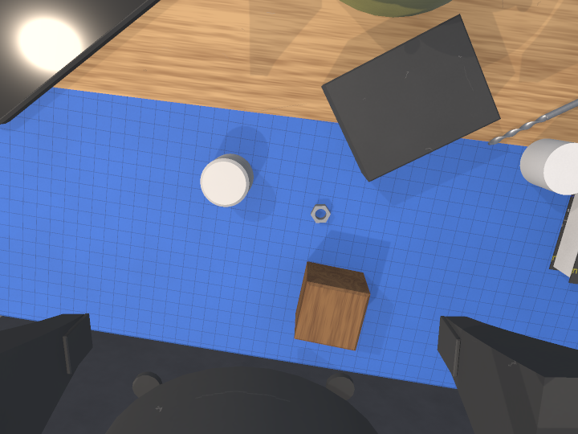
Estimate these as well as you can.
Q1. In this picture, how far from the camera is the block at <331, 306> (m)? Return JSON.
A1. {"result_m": 0.241}

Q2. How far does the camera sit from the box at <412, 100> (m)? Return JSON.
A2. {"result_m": 0.216}

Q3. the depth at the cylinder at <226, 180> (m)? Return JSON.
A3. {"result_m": 0.237}

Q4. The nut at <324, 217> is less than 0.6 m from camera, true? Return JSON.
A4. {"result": true}

